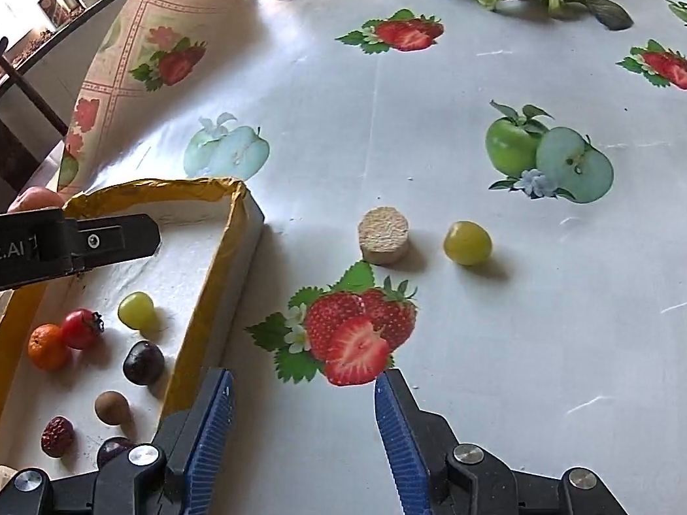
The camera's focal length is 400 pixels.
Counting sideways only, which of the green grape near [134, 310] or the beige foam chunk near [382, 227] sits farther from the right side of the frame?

the green grape

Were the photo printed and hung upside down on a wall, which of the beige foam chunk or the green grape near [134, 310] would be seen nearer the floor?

the beige foam chunk

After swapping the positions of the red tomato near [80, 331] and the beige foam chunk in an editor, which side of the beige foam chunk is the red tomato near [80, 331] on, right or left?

right

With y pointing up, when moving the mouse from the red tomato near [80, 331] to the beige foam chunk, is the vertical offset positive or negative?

positive

